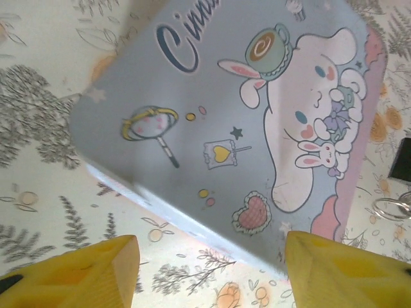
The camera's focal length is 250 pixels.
how far away is the point at (x=282, y=130) from the camera in this shot
Use cm.
About 11.9 centimeters

how far away is the tin near (x=244, y=109) from the camera in this shot
Use cm.
About 11.2 centimeters

how far away is the point at (x=168, y=123) from the camera in this shot
Use cm.
About 9.6 centimeters

how far away is the point at (x=78, y=200) from the camera in this shot
Use cm.
About 14.4 centimeters

